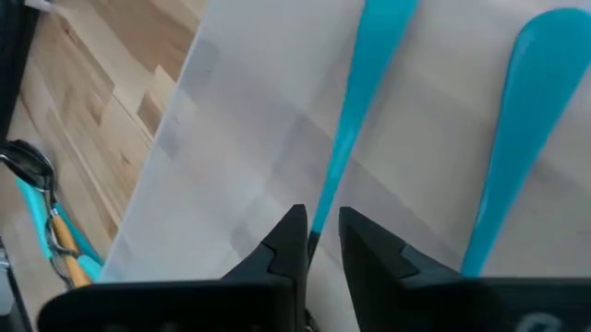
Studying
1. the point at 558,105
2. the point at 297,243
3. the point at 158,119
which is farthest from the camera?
the point at 158,119

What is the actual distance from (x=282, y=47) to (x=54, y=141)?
0.939ft

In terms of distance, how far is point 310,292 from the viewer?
148 mm

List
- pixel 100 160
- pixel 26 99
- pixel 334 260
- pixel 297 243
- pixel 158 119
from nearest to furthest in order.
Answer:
pixel 297 243
pixel 334 260
pixel 158 119
pixel 100 160
pixel 26 99

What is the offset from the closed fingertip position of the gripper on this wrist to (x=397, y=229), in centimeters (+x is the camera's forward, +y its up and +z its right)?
(1.7, -0.8, 3.0)

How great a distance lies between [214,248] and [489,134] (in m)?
0.16

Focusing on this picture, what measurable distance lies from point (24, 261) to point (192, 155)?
1.062ft

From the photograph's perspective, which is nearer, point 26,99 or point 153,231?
point 153,231

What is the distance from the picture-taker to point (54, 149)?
0.30 metres

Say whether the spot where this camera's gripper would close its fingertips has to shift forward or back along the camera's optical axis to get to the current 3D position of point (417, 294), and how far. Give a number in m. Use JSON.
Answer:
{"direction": "back", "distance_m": 0.057}

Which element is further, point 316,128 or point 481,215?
point 316,128

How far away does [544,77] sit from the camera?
99 millimetres

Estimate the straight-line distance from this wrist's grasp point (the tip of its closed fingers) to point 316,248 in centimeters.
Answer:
4.4

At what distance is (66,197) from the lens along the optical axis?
291mm

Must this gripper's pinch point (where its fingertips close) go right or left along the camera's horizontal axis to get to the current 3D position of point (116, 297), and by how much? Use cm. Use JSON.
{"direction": "left", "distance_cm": 3.2}

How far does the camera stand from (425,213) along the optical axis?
121mm

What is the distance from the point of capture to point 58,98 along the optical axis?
11.68 inches

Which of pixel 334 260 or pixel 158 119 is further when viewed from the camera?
pixel 158 119

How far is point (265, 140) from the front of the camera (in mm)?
162

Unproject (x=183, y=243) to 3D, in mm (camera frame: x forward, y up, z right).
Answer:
(199, -52, -79)

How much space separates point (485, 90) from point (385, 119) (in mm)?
38

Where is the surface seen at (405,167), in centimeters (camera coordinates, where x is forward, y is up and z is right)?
(12.5, -0.1, 4.3)

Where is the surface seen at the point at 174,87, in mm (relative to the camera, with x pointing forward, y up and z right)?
(203, 53, -87)

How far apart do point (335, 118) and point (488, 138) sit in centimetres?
6.3

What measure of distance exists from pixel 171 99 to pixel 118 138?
7.3cm

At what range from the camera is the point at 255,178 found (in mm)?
166

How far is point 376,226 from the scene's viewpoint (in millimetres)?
86
